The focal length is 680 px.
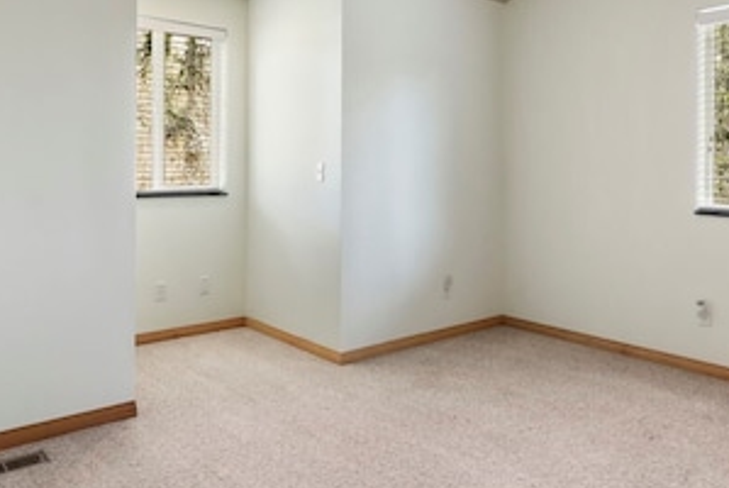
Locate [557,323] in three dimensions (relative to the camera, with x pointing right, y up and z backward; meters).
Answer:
(1.34, -0.53, -4.72)

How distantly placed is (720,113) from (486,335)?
2.13m

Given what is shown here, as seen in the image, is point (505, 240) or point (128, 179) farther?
point (505, 240)

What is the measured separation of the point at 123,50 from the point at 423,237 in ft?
7.29

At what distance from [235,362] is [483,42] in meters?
2.76

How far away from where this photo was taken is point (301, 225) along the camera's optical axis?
4.53 m

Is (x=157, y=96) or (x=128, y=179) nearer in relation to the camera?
(x=128, y=179)

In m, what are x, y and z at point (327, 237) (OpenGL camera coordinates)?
(-0.21, 0.06, -4.28)

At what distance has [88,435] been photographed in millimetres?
3269

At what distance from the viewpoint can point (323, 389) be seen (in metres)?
3.82

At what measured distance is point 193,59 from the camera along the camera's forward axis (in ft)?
15.9

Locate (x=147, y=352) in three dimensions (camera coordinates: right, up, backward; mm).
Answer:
(-1359, -658, -4563)

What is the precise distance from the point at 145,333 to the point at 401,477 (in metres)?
2.58

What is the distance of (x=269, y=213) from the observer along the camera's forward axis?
15.9 feet

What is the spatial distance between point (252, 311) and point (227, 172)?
40.4 inches

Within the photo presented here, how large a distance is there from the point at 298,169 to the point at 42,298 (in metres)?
1.82

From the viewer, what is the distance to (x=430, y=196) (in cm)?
460

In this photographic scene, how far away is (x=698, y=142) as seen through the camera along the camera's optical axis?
12.5 ft

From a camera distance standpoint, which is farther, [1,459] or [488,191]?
[488,191]

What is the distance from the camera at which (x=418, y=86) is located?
14.6 feet

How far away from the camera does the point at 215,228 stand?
5.02 meters
